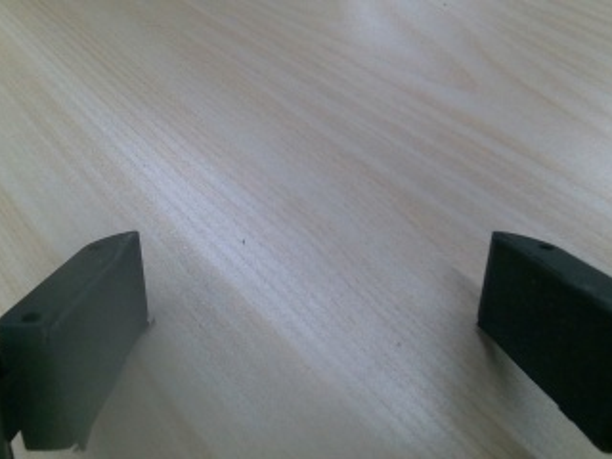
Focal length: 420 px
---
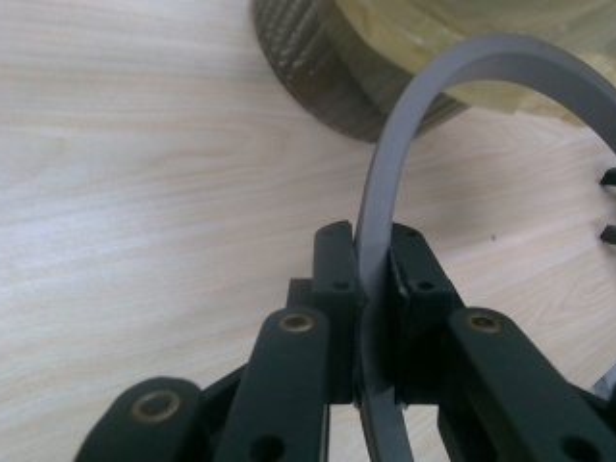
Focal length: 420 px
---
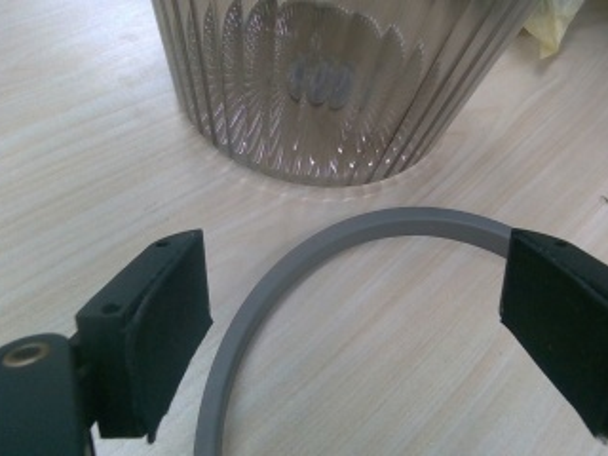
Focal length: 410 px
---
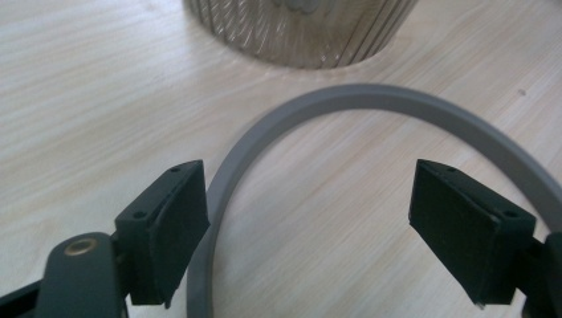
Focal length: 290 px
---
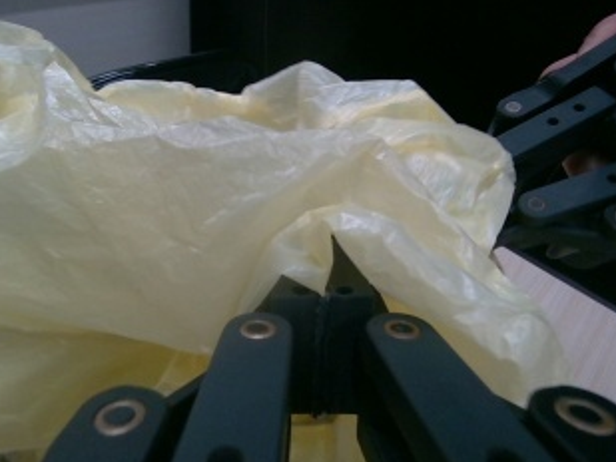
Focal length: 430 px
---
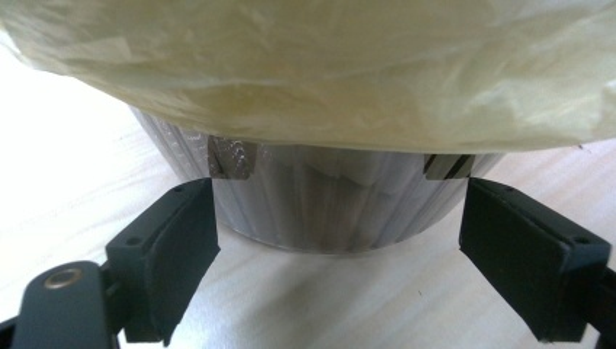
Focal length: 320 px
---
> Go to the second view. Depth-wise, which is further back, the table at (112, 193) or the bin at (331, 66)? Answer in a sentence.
Depth comparison of the table at (112, 193) and the bin at (331, 66): the farther is the bin.
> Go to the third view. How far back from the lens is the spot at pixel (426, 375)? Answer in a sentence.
The depth of the spot at pixel (426, 375) is 0.181 m.
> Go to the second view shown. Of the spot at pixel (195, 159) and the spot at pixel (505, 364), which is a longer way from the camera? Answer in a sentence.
Of the spot at pixel (195, 159) and the spot at pixel (505, 364), the one sitting further away is the spot at pixel (195, 159).
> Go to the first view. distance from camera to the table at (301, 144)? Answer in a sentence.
From the lens, the table at (301, 144) is about 0.128 m away.
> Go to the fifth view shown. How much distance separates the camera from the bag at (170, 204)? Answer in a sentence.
Looking through the camera, the bag at (170, 204) is about 0.118 m away.
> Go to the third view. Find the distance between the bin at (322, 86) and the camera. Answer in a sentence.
The bin at (322, 86) sits 0.157 m from the camera.
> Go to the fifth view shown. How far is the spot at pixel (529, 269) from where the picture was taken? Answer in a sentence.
The spot at pixel (529, 269) appears at a camera distance of 0.600 m.
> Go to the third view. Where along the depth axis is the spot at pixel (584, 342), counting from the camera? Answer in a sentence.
Measured from the camera, the spot at pixel (584, 342) is 0.072 m away.
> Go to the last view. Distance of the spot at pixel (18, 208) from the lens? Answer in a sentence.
Seen from the camera, the spot at pixel (18, 208) lies at a depth of 0.148 m.
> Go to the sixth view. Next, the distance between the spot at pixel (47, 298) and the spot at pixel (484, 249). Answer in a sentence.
Going straight from the spot at pixel (47, 298) to the spot at pixel (484, 249) covers 0.100 m.
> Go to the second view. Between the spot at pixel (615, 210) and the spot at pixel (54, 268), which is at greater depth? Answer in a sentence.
Comparing how far the spot at pixel (615, 210) and the spot at pixel (54, 268) are from the camera, the farther is the spot at pixel (615, 210).
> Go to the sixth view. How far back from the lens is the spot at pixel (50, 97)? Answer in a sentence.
Seen from the camera, the spot at pixel (50, 97) lies at a depth of 0.192 m.
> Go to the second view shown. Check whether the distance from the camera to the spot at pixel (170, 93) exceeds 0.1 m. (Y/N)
Y
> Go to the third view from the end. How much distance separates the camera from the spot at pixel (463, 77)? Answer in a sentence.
From the lens, the spot at pixel (463, 77) is about 0.218 m away.
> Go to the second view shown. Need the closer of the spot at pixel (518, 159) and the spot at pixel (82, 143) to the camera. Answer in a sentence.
Comparing the spot at pixel (518, 159) with the spot at pixel (82, 143), the nearer to the camera is the spot at pixel (82, 143).
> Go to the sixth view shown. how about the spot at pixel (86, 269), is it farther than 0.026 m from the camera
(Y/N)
Y
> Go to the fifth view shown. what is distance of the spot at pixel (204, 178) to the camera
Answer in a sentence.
Judging by eye, the spot at pixel (204, 178) is 0.118 m from the camera.
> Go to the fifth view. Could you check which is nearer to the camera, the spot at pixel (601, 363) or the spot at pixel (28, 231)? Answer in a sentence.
The spot at pixel (601, 363) and the spot at pixel (28, 231) differ in depth, and the closer of them is the spot at pixel (28, 231).
